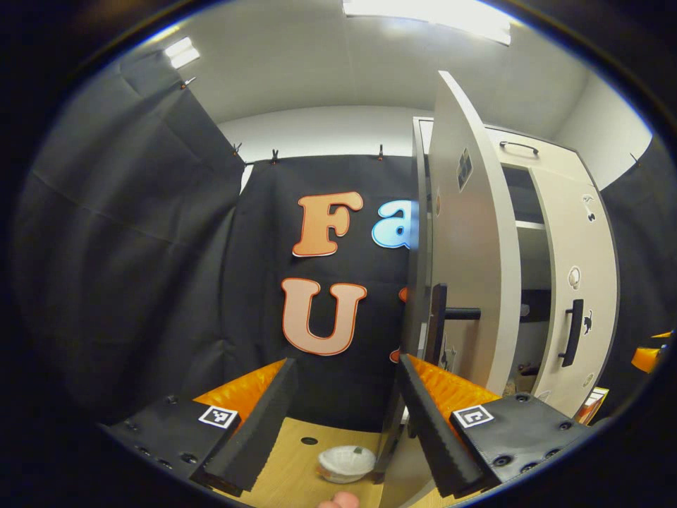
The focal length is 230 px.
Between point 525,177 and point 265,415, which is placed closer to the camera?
point 265,415

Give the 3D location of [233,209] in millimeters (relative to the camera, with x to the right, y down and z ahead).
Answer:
(-471, -224, 914)

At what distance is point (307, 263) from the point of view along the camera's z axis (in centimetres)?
87.4

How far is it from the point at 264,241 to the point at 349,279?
15.88 inches

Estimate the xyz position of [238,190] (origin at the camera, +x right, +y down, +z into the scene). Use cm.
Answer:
(-47.9, -34.3, 96.9)

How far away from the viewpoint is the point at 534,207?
481 millimetres

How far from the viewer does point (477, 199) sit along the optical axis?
6.74 inches

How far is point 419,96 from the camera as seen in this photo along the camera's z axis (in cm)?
136.3

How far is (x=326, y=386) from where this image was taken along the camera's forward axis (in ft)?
2.47

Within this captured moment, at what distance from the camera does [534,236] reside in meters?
0.35

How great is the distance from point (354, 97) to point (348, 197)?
1.45 m

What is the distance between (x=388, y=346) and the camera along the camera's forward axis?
75.4cm

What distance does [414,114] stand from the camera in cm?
144.0

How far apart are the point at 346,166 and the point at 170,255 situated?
832 millimetres

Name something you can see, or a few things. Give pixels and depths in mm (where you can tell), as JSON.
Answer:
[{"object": "wooden floor", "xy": [293, 458]}, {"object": "black handle", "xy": [463, 313], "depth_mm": 162}, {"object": "shoe cabinet", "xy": [532, 152]}, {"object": "white bowl", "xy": [347, 463]}]

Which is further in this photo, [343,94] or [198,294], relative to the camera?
[343,94]

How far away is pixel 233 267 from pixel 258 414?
0.87 meters
